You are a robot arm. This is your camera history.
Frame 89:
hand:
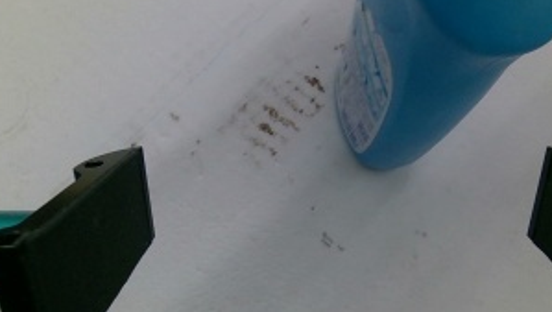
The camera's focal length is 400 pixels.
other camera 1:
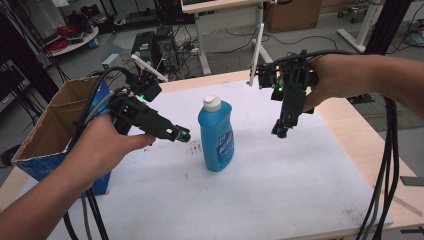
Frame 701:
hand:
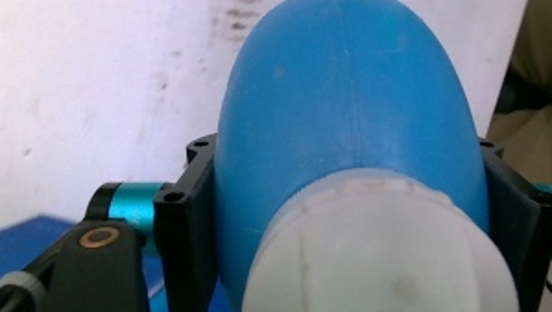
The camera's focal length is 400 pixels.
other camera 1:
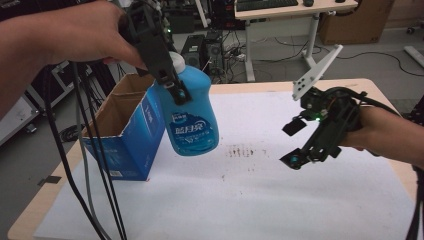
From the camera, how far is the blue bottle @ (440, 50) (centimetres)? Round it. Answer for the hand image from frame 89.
12
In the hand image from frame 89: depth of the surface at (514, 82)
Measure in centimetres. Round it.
26
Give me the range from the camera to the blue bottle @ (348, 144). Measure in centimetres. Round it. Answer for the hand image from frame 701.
8
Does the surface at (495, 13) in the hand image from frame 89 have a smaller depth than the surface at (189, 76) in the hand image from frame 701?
yes
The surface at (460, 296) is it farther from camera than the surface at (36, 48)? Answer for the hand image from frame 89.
no
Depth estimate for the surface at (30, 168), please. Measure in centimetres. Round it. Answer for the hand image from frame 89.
26
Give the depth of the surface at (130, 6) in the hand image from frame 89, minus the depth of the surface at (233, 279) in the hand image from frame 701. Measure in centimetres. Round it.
20
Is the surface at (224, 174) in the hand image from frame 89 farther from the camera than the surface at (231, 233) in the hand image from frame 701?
yes
